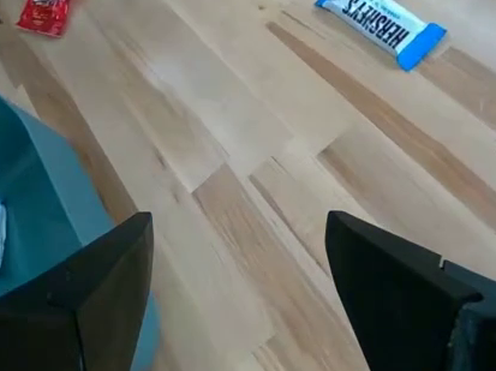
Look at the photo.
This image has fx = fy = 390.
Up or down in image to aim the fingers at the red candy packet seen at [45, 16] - Up
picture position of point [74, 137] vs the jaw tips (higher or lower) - Higher
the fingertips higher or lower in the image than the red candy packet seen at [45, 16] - Lower
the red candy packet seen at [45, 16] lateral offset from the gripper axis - 20.2 cm left
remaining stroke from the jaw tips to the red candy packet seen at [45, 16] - 38.7 cm
